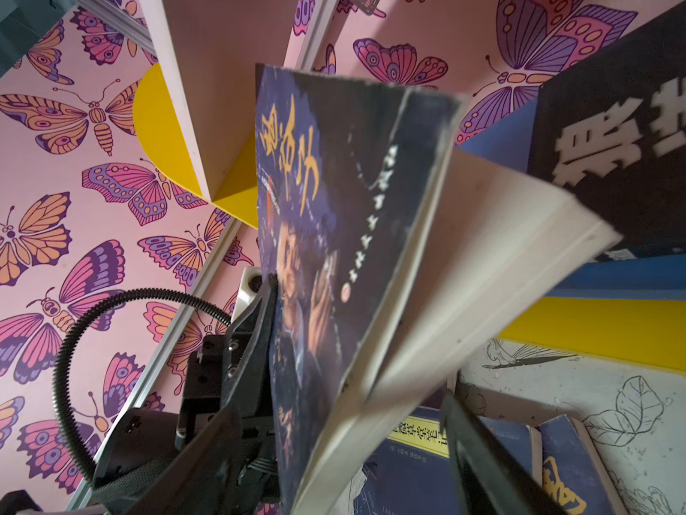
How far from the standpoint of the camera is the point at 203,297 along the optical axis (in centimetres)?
68.1

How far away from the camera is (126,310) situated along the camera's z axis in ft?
2.049

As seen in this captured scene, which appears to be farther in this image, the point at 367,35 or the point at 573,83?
the point at 367,35

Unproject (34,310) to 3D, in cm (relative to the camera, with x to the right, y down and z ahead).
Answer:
(-60.8, 9.7, 57.0)

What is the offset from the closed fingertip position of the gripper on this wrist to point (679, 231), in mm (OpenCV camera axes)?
(158, -60, 39)

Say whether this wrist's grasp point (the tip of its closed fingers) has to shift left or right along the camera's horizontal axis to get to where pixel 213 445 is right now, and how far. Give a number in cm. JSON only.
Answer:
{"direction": "left", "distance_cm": 3.2}

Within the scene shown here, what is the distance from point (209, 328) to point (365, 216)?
2.300 ft

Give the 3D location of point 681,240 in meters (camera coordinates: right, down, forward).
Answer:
(0.156, -0.007, 0.133)

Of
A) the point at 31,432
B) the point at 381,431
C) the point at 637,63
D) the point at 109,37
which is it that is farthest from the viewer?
the point at 109,37

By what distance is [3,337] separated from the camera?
1.799ft

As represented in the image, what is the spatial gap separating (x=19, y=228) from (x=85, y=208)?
113 mm

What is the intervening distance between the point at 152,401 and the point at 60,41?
0.793 m

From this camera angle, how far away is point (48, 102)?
629 millimetres

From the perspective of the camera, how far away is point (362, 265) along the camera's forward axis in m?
0.072

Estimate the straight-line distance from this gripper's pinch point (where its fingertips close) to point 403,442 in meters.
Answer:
0.326

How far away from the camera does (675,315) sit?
234 mm

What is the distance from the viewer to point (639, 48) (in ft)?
0.595

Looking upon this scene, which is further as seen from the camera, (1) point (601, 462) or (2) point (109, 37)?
(2) point (109, 37)

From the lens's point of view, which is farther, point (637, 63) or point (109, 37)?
point (109, 37)

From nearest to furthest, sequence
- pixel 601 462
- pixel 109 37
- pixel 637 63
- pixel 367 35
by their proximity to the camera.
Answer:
1. pixel 637 63
2. pixel 601 462
3. pixel 367 35
4. pixel 109 37

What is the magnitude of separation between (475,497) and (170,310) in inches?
28.13

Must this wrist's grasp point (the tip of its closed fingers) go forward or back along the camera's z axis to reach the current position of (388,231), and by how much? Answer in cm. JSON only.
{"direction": "back", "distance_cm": 3.3}

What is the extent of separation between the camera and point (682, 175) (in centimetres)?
14.2

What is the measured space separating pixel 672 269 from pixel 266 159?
0.733 ft

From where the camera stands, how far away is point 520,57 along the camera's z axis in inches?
17.19

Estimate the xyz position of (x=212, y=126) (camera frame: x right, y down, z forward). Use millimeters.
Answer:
(-113, -106, 248)

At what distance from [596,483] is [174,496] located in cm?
30.7
